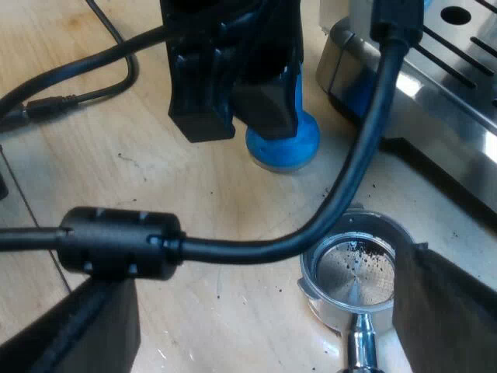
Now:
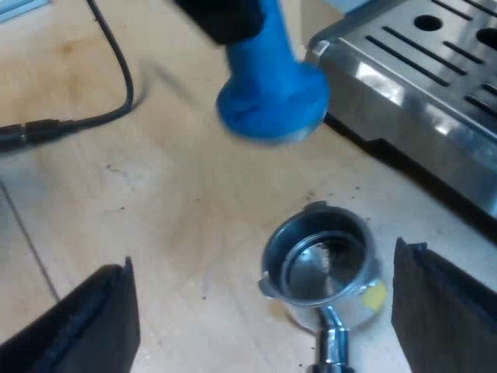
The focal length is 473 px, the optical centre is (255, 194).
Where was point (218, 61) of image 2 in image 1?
hidden
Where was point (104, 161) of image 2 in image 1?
[114, 147]
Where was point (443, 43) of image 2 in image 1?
[471, 39]
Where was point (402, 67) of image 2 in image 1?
[427, 64]
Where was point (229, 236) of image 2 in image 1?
[243, 233]
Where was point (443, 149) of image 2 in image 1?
[464, 155]
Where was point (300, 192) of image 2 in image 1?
[315, 188]
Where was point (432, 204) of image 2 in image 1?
[449, 206]
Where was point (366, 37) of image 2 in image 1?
hidden
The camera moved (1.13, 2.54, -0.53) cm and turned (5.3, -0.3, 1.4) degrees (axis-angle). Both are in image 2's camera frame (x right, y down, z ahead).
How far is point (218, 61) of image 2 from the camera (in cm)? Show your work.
In image 1: hidden, so can't triangulate
Estimated depth ≈ 41.2 cm
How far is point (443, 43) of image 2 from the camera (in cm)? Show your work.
In image 1: (471, 39)
Lens distortion: small
With the camera's turn undone = (471, 39) rotated by (-5.3, 0.3, -1.4) degrees = (465, 81)
Parallax in y = 81 − 43 = 38 px
Pixels from centre = 81 − 194 = -113 px
Depth = (focal length × move down − pixels from centre × move ahead) ÷ parallax = (473 × 2.54 − (-113) × (-0.53)) ÷ 38 = (1201.42 − 59.89) ÷ 38 = 1141.53 ÷ 38 = 30.0 cm
